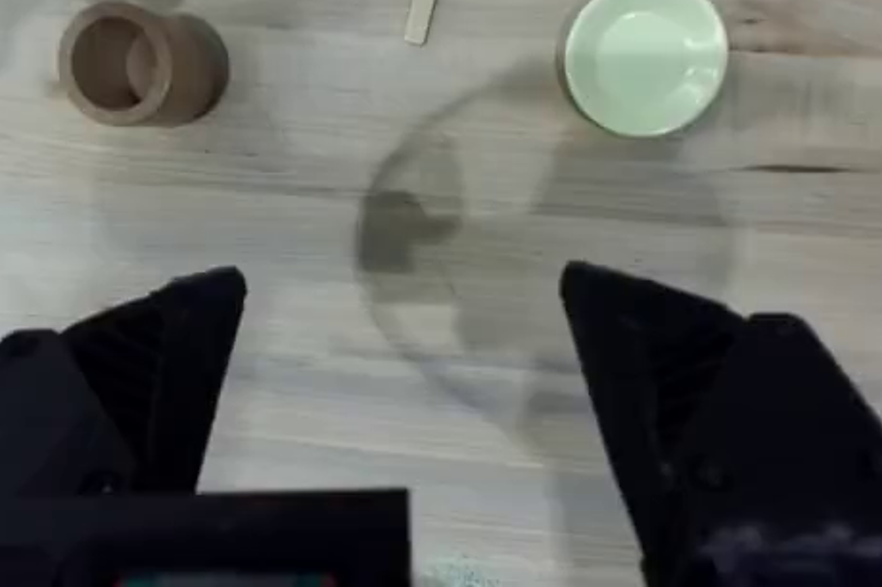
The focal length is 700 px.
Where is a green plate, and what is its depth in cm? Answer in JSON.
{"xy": [647, 48], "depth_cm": 35.7}
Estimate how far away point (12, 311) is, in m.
0.42
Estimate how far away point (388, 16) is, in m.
0.37
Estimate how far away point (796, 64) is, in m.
0.36
